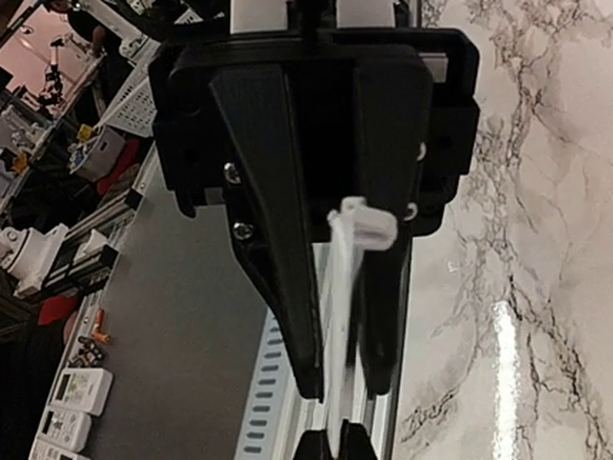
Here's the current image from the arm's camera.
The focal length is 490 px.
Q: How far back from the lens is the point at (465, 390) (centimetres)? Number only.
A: 25.2
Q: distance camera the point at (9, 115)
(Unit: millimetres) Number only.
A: 2664
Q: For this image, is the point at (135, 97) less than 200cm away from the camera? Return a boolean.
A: true
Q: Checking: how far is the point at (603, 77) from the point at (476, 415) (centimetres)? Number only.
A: 23.9
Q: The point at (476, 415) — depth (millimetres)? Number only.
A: 239
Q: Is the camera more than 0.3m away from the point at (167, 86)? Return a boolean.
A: false
